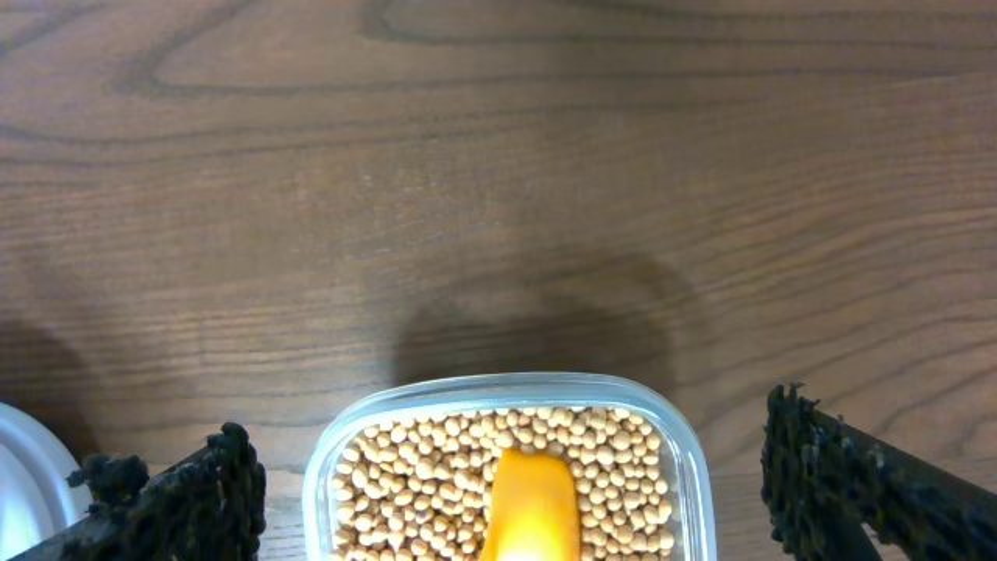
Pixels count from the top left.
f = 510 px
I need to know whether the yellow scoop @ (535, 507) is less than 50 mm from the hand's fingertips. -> no
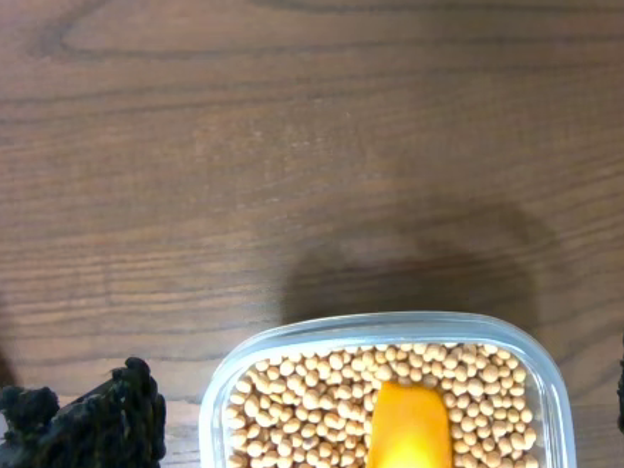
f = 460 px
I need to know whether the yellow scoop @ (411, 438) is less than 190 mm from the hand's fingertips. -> yes
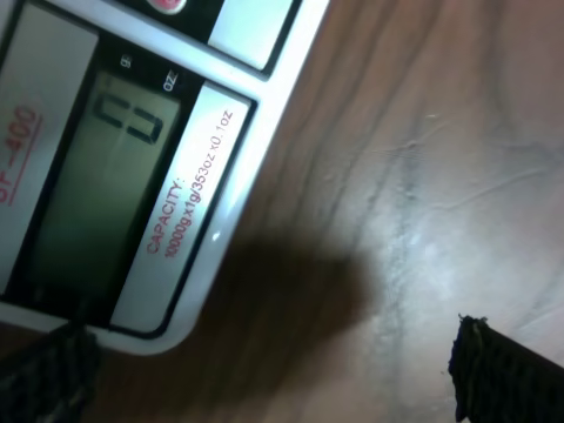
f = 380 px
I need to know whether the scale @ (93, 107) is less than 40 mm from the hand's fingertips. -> no
